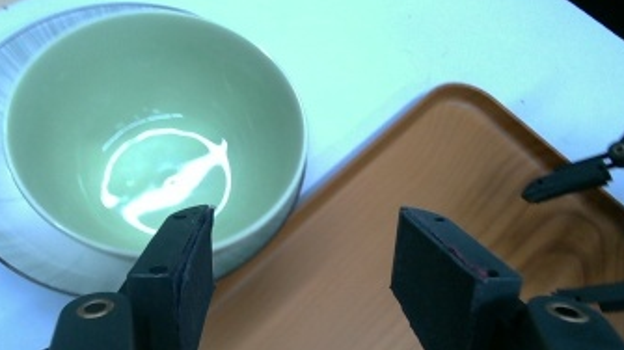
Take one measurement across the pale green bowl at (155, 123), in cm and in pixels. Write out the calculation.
Real size ≈ 12.3 cm
Opposite edges: (10, 109), (303, 160)
Size in pixels = sqrt((303 - 10)^2 + (160 - 109)^2) = 297 px
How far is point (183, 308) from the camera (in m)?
0.076
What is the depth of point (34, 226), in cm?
20.5
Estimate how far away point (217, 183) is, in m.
0.234
